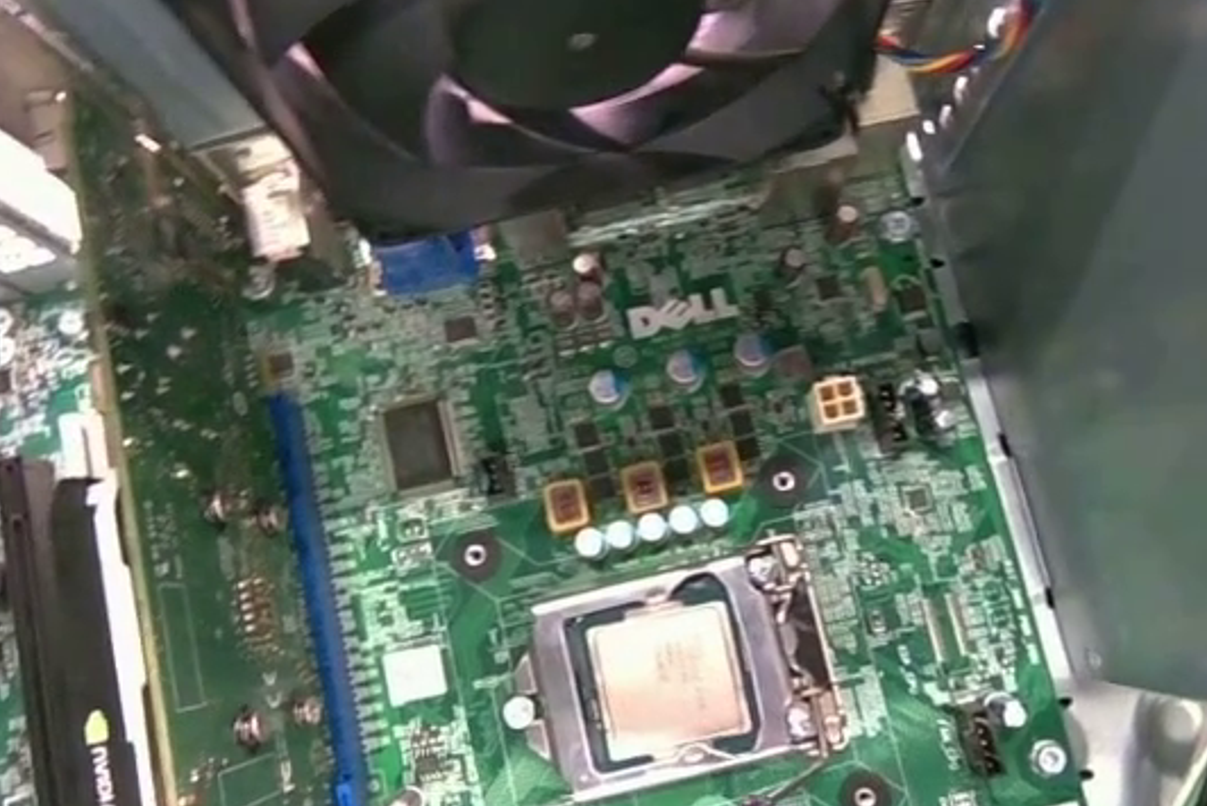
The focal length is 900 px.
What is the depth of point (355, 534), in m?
0.21
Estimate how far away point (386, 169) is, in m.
0.15
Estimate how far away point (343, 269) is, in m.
0.22
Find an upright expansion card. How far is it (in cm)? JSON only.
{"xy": [85, 766], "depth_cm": 13.8}
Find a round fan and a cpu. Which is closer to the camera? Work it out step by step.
Round fan: pixel (563, 17), depth ≈ 12.1 cm
Cpu: pixel (670, 679), depth ≈ 20.2 cm
Depths: 12.1 < 20.2
Closer to the camera: round fan
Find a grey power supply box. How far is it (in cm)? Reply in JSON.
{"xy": [1196, 332], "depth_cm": 14.2}
